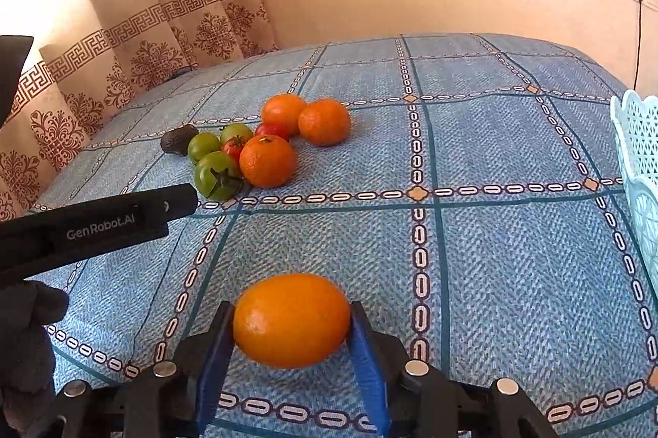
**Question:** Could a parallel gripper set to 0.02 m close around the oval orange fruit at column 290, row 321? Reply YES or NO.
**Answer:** NO.

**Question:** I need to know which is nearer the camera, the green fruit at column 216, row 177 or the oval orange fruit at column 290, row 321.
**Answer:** The oval orange fruit.

